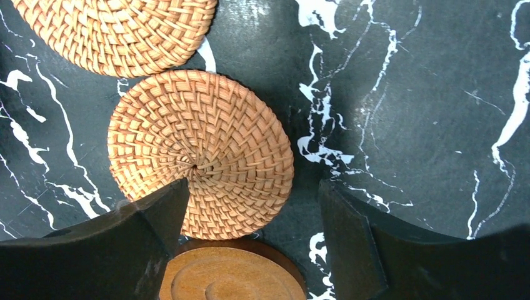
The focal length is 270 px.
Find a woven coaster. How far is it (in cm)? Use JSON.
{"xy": [195, 130], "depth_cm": 14.3}
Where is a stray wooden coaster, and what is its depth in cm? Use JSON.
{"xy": [225, 270], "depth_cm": 18.6}
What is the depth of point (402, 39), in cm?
11.9
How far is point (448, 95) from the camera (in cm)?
12.7
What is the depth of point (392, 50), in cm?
12.1
